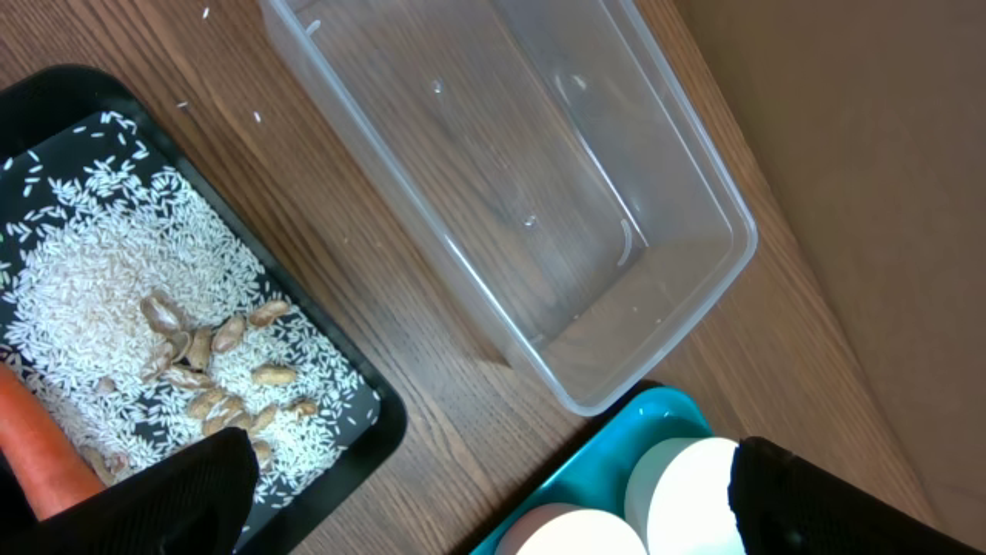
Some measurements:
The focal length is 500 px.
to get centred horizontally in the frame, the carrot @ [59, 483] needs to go right.
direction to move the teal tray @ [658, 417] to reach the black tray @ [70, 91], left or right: left
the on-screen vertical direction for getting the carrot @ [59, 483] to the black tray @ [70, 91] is up
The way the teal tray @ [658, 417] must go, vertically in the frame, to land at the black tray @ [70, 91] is up.
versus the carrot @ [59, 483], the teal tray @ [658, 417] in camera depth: farther
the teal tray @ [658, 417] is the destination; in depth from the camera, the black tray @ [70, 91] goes farther
